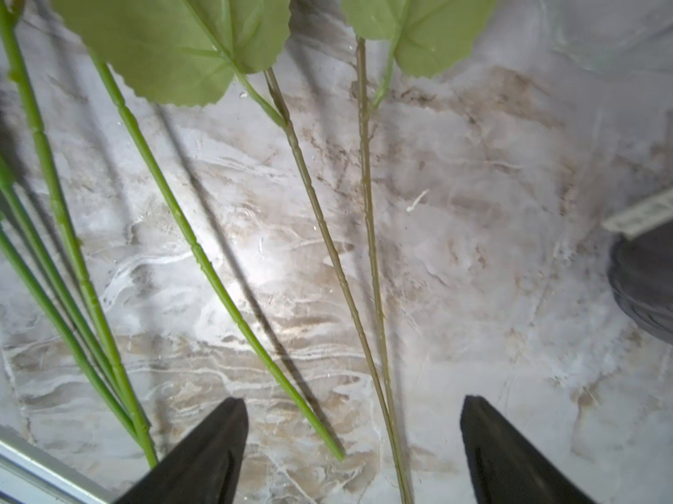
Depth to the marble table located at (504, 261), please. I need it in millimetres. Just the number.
182

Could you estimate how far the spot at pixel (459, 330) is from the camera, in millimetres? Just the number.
197

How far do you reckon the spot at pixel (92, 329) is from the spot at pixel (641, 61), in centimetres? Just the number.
35.9

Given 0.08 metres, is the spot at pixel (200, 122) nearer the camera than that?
Nope

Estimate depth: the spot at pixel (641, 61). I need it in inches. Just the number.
5.7

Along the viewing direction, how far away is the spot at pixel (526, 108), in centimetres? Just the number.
15.5

